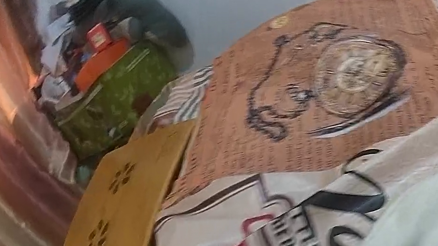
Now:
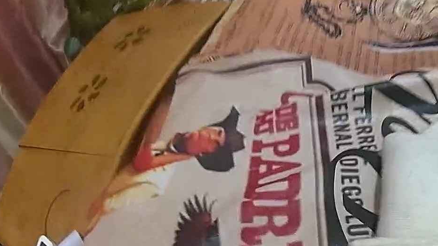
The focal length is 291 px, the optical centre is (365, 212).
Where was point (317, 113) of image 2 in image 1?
[266, 244]
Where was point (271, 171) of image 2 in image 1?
out of view
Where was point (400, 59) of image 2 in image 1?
[350, 140]
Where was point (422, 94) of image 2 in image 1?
[362, 191]
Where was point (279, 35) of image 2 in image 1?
[230, 157]
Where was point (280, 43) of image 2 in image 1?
[232, 166]
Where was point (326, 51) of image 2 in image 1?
[276, 160]
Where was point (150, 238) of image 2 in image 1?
out of view
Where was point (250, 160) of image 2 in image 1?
out of view
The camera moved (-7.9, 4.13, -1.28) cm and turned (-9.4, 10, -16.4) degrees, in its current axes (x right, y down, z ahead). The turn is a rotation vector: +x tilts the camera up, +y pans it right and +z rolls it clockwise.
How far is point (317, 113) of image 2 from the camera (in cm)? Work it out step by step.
In image 1: (266, 244)
Lens distortion: too large to triangulate
Estimated depth: about 22.1 cm
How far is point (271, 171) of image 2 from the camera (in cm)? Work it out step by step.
In image 1: out of view, so can't triangulate
Estimated depth: about 19.2 cm
